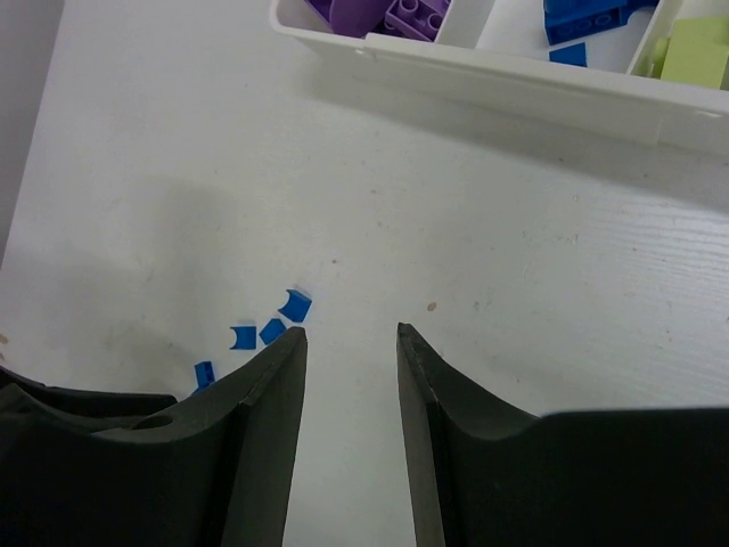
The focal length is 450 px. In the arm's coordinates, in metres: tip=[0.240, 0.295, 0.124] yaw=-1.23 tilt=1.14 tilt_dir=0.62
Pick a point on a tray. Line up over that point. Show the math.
Tray: at (490, 82)
Going straight down, the gripper lands at: (458, 344)
Offset right in the image ~ 0.038 m
Offset up in the image ~ 0.110 m
Image right, in the arm's axes = (cos(yaw), sin(yaw)) = (cos(-1.23), sin(-1.23)) = (0.334, -0.942)
Image up, in the arm's axes = (-sin(yaw), cos(yaw)) = (0.942, 0.334)
Move = offset right * image right + offset up * image up = 0.038 * (0.334, -0.942) + 0.110 * (0.942, 0.334) = (0.116, 0.001) m
New position = tip + move = (0.240, 0.295) + (0.116, 0.001) = (0.356, 0.296) m
Distance to move = sqrt(0.116**2 + 0.001**2) = 0.116 m
Lined up already (within 0.02 m)? 0.116 >= 0.02, so no
